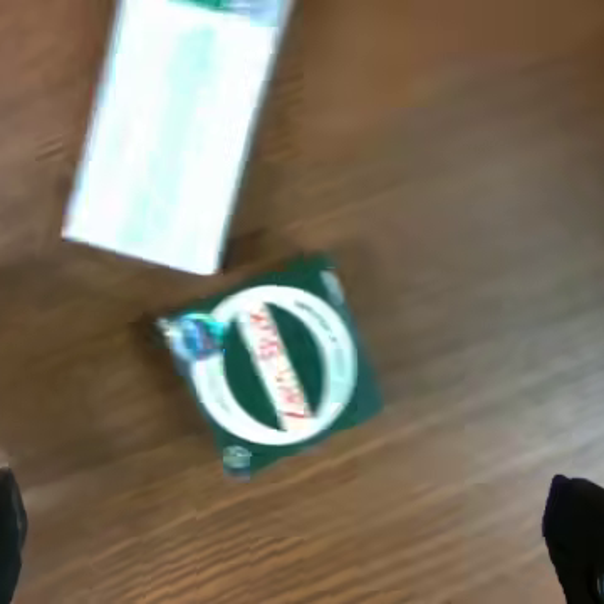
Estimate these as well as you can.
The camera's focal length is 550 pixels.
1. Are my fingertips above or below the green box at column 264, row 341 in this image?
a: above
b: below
b
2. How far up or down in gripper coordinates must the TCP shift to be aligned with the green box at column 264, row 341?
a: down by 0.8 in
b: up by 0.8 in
a
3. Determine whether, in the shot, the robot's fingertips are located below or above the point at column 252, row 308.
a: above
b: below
b
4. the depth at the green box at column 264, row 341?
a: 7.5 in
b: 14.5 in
a
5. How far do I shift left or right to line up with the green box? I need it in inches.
left by 0.5 in
